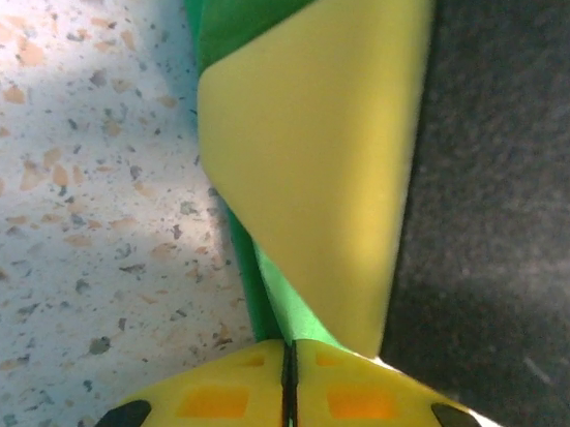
How much distance separates the camera from the spot at pixel (186, 274)?
Answer: ~0.081 meters
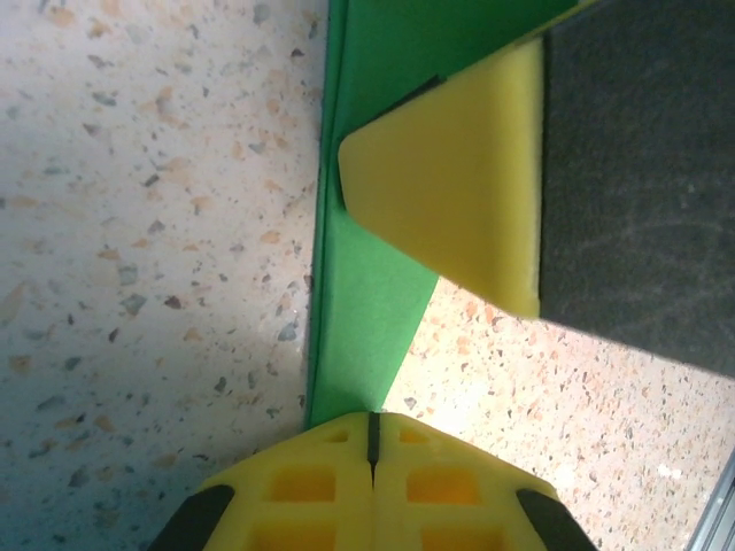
How much distance separates the camera from the spot at pixel (264, 411)?
Answer: ~0.081 meters
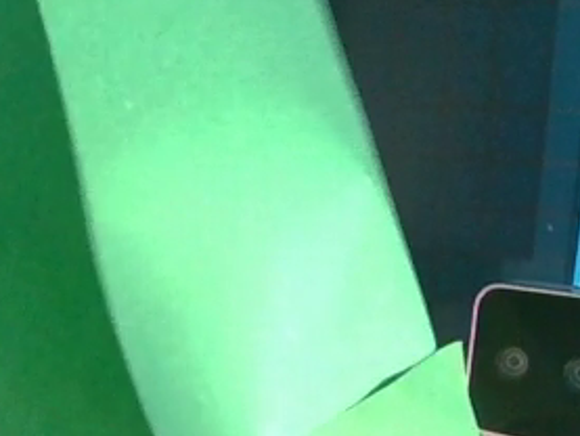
How much distance separates the camera from the spot at pixel (528, 55)?
Answer: ~0.577 meters
